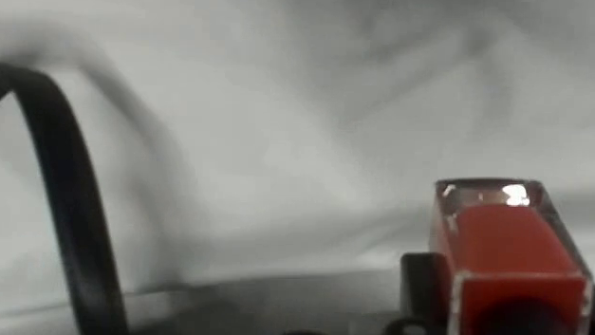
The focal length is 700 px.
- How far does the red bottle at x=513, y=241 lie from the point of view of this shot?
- 13.4 cm.
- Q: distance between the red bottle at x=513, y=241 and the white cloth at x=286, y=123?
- 14.6 cm.
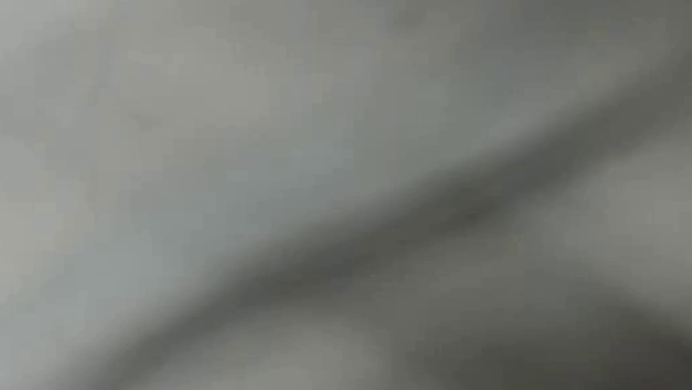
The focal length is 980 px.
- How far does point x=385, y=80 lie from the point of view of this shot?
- 16.4 cm.
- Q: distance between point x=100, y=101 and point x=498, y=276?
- 7.2 cm.
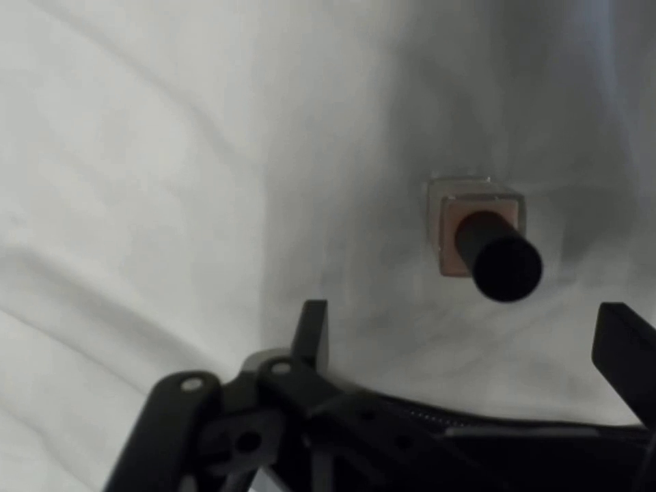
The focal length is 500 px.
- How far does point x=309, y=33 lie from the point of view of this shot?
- 18.3 cm.
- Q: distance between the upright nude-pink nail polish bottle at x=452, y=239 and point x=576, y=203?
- 6.8 cm.
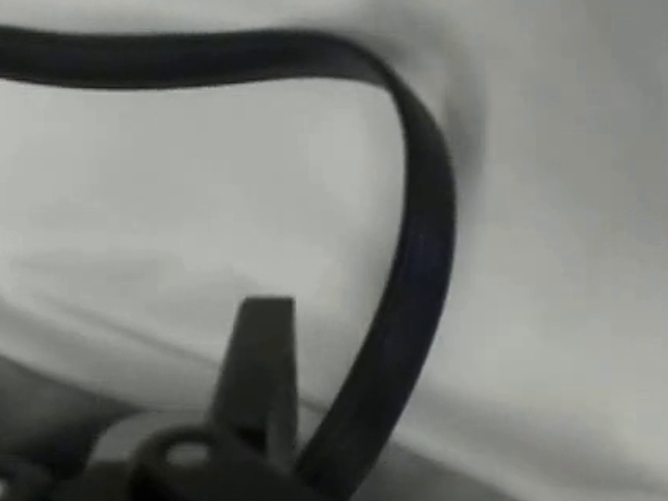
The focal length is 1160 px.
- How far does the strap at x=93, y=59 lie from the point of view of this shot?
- 29.2 cm.
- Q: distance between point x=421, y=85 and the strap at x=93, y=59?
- 8.3 cm.
